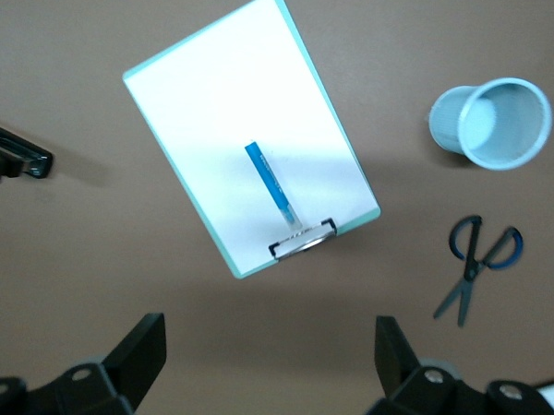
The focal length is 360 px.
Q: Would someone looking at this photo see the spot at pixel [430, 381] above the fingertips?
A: No.
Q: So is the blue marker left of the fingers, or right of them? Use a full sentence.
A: To center on the blue marker, the arm must translate left.
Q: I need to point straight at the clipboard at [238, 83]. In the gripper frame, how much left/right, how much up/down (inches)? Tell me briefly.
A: It's 2.4 inches left and 6.5 inches up.
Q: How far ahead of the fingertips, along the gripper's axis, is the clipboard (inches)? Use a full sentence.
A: Along where the gripper points, the separation between its tips and the clipboard is 11.9 inches.
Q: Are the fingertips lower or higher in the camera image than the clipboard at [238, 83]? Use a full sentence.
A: The fingertips are lower in the camera image.
